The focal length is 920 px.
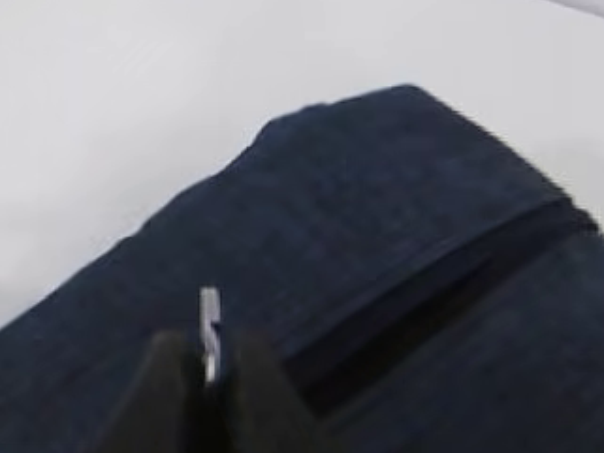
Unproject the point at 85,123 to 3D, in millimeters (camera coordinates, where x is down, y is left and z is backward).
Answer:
(-60, 124, -521)

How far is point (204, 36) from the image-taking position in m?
0.56

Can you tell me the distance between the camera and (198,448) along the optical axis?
0.10 meters

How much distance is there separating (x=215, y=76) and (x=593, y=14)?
212mm

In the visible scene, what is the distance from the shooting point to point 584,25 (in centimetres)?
51.7

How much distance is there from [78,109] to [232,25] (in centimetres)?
10.9

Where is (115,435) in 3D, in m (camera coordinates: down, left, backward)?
(0.021, 0.019, -0.092)

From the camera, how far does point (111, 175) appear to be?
0.49 meters

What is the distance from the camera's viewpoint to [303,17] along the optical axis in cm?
55.7

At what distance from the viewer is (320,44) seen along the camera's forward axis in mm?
539

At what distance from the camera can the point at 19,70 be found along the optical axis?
562 millimetres

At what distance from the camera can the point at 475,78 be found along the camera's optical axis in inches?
19.79

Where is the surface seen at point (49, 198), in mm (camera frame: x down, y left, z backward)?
(-15, 135, -485)

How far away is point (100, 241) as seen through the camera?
0.46 meters
